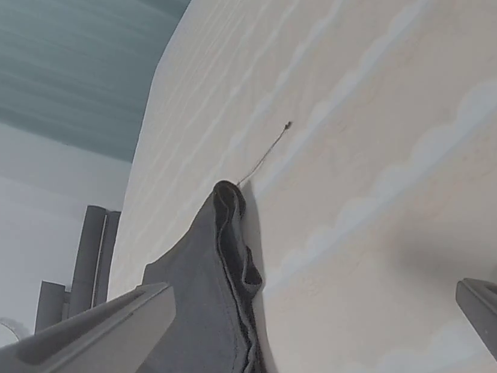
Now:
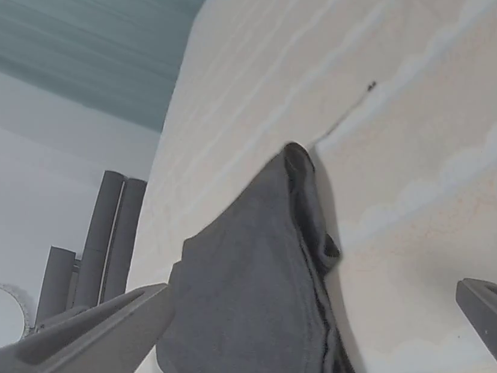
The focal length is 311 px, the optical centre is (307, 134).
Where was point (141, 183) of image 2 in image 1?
[118, 214]
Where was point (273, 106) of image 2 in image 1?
[171, 219]
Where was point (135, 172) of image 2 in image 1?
[115, 206]
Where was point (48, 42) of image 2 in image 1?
[25, 88]
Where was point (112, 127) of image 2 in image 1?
[91, 164]
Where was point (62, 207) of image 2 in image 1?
[50, 242]
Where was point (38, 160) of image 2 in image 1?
[23, 199]
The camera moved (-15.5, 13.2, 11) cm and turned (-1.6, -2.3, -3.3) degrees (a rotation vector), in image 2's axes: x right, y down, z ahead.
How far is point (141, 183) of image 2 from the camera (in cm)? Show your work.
Same point in image 1: (118, 214)
Lens distortion: too large to triangulate
Depth ≈ 215.5 cm
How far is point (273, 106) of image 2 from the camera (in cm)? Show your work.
Same point in image 1: (171, 219)
Lens distortion: too large to triangulate
Depth ≈ 33.1 cm
